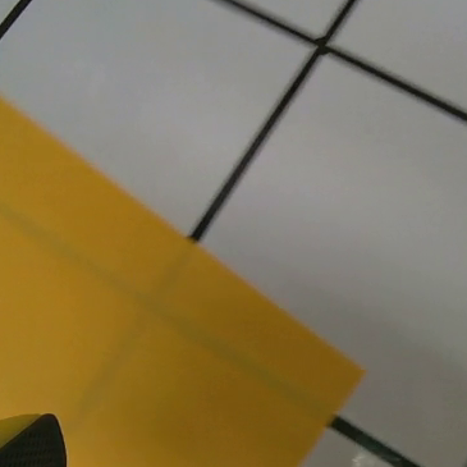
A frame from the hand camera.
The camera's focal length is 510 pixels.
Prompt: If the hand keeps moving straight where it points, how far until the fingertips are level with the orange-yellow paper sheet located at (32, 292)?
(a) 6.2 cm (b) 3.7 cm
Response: a

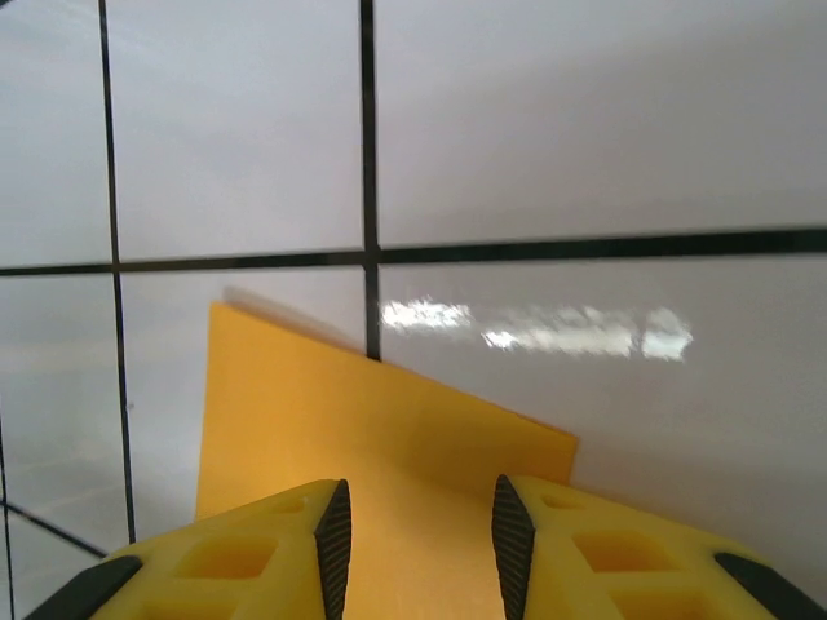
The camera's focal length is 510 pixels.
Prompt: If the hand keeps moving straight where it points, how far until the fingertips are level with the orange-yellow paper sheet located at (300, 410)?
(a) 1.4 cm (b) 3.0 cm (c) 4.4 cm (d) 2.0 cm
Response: b

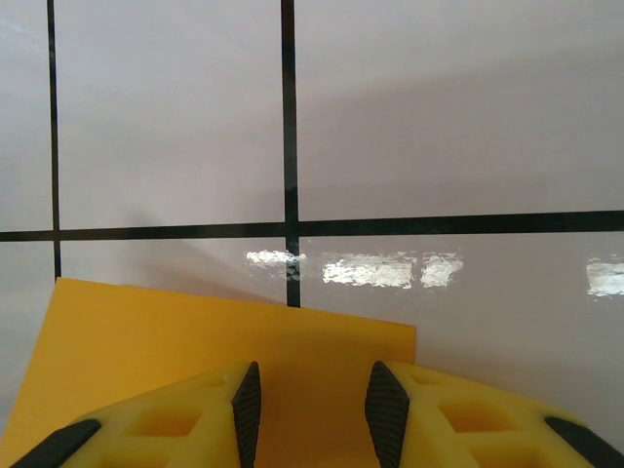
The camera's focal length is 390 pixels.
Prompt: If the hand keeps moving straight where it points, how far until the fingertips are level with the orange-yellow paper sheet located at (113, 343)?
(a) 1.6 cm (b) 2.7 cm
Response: b

